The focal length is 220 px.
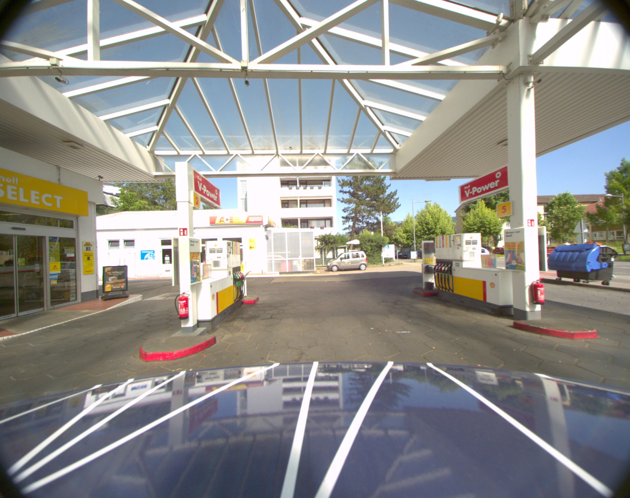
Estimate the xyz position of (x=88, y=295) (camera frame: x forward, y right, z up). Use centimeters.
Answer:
(750, -772, -150)

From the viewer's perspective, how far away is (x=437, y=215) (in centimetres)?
3109

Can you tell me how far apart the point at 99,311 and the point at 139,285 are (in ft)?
26.3

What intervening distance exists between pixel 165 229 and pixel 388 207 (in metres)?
22.6

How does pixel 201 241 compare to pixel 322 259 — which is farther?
pixel 322 259

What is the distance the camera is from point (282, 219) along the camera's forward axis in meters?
29.3

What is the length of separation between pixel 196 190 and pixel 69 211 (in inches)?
212

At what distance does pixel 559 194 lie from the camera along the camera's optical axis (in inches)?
1922

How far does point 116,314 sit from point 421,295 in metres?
9.85

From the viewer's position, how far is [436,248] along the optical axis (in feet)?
23.2

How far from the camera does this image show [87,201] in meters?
7.37

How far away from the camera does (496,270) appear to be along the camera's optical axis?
5204mm

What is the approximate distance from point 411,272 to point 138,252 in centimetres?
1948

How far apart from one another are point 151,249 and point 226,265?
1385cm

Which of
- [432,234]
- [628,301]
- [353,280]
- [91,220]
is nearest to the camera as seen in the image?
[628,301]

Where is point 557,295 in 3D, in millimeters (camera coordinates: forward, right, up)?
(7349, 8031, -1472)

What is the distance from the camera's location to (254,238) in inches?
634

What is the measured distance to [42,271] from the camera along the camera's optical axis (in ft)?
20.6

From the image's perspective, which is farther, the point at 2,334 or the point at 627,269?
the point at 627,269

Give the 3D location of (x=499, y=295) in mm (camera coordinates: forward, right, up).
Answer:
(4839, 4002, -970)

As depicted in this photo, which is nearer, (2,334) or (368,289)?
(2,334)

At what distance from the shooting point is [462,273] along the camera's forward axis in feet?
19.4

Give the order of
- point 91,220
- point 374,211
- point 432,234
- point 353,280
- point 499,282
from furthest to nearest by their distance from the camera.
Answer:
point 432,234 → point 374,211 → point 353,280 → point 91,220 → point 499,282
